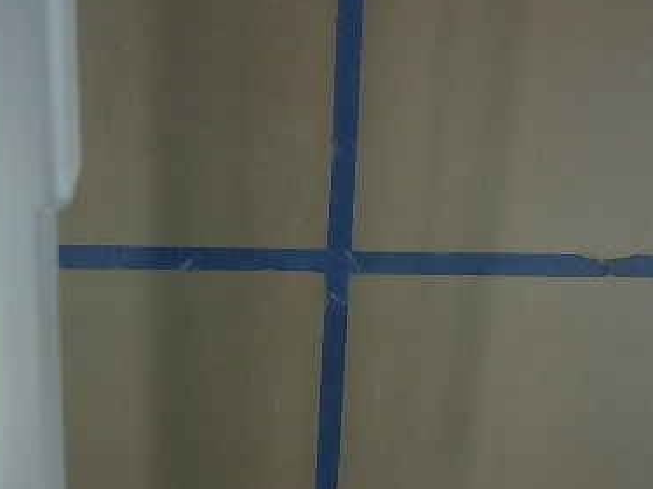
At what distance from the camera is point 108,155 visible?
31.4 centimetres

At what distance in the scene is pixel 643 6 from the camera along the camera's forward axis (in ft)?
1.04

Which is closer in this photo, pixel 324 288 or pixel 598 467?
pixel 324 288

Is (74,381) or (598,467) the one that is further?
(598,467)

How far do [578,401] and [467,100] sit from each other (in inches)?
5.76

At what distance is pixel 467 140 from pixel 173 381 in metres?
0.16

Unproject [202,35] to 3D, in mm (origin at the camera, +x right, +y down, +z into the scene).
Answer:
(-46, -78, 304)

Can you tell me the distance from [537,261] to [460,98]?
0.255 ft

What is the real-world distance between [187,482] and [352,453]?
75 mm

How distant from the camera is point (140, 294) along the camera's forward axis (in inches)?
13.03

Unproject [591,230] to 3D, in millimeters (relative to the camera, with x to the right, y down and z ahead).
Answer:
(111, -6, 341)

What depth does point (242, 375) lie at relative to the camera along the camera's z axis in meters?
0.35

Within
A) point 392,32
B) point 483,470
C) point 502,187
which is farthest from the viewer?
point 483,470

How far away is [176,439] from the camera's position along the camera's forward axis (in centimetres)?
35.1

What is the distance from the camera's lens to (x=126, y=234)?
32.3 centimetres

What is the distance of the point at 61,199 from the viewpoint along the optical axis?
0.32 meters

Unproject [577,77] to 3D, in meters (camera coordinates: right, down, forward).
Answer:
(0.099, -0.066, 0.322)

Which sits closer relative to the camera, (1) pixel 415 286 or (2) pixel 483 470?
(1) pixel 415 286

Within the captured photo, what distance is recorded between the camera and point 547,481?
1.230 feet

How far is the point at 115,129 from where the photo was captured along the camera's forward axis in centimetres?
31.1

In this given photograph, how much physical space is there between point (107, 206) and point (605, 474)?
0.26 meters

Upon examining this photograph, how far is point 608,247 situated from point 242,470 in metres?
0.19

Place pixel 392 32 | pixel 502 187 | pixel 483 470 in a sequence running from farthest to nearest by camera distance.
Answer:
pixel 483 470
pixel 502 187
pixel 392 32
